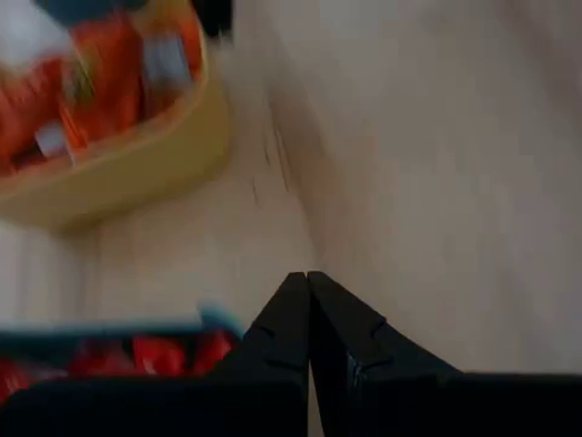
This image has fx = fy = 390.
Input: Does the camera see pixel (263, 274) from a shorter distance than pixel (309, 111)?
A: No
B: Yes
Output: B
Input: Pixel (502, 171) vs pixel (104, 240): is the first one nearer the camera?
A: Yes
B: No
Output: A
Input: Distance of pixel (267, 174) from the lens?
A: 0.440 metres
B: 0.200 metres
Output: B
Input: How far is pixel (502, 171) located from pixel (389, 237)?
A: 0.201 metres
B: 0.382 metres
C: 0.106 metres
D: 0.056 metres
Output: D
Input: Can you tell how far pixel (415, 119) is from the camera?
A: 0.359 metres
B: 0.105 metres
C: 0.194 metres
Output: C
